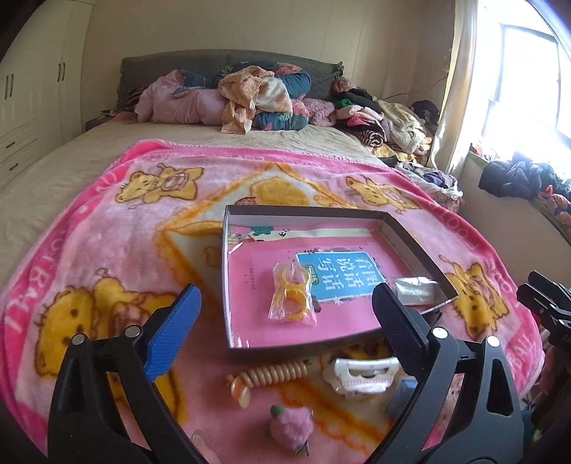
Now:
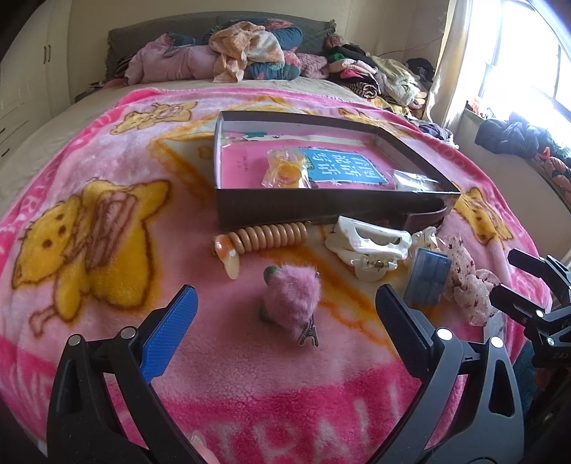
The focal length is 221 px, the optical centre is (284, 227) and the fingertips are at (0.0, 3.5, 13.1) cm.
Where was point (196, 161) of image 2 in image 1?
[203, 270]
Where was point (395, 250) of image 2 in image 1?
[381, 382]
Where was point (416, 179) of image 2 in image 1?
[416, 285]
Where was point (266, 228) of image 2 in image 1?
[271, 369]
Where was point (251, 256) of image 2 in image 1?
[259, 388]
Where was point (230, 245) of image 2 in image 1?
[242, 385]
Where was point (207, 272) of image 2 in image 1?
[223, 401]
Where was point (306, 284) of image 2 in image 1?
[302, 427]
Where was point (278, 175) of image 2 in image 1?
[284, 304]
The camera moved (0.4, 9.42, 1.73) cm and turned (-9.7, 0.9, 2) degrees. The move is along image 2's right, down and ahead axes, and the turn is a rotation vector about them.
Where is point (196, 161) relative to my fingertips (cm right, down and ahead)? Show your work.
Same point in image 1: (203, 270)
Lens distortion: too large to triangulate
Depth ≈ 24.8 cm
Right of the camera ≈ -10.9 cm
Down from the camera ≈ -8.1 cm
From the fingertips = (right, down, depth) - fingertips = (-10.9, -8.1, 24.8) - (0.0, 3.5, 13.1) = (-10.9, -11.6, 11.7) cm
Between the fingers? no
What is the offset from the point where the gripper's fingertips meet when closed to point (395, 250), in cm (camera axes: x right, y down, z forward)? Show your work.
Same point in image 1: (381, 382)
Lens distortion: too large to triangulate
Depth ≈ 15.5 cm
Right of the camera ≈ 8.6 cm
Down from the camera ≈ 1.8 cm
From the fingertips = (right, down, depth) - fingertips = (8.6, 1.8, 15.5) - (0.0, 3.5, 13.1) = (8.6, -1.7, 2.4) cm
Between the fingers? no
